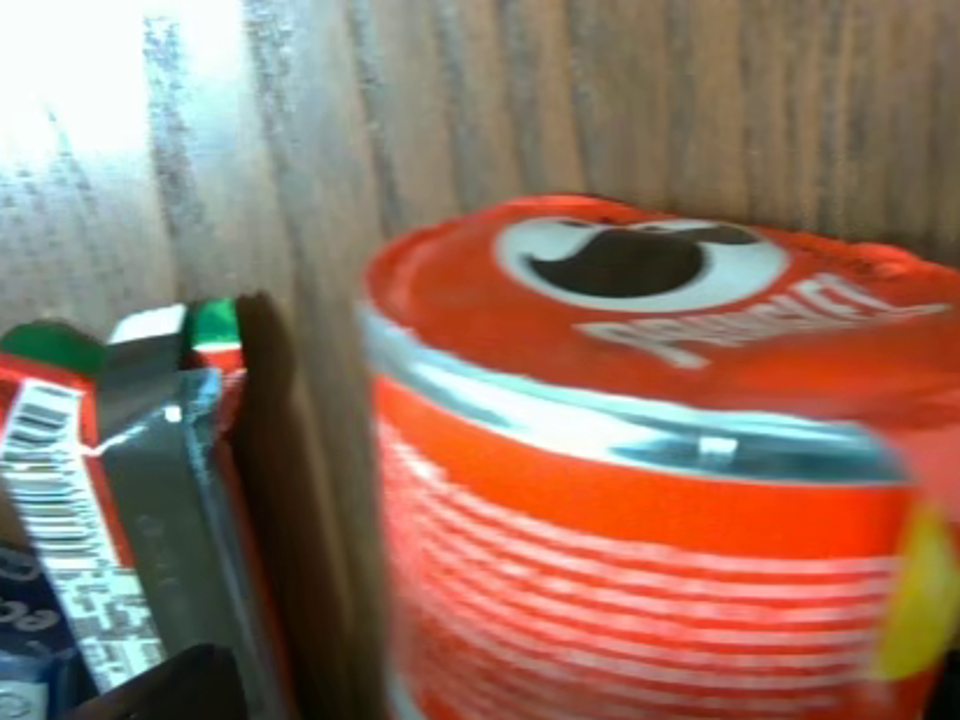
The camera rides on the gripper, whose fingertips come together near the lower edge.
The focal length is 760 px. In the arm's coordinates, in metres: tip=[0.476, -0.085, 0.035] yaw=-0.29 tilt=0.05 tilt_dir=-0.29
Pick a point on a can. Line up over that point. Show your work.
Can: at (735, 429)
Where the gripper would land: (559, 504)
Error right in the picture ≈ 0.011 m
Error up in the picture ≈ 0.048 m
Picture right, in the arm's axes = (cos(yaw), sin(yaw)) = (cos(-0.29), sin(-0.29)) = (0.958, -0.286)
Picture up, in the arm's axes = (-sin(yaw), cos(yaw)) = (0.286, 0.958)
Move = error right × picture right + error up × picture up = 0.011 × (0.958, -0.286) + 0.048 × (0.286, 0.958) = (0.024, 0.043) m
Goal = tip + move = (0.476, -0.085) + (0.024, 0.043) = (0.500, -0.042) m
Distance to move = √(0.024² + 0.043²) = 0.049 m
Lined up to begin with (within 0.02 m)? 0.049 ≥ 0.02, so no
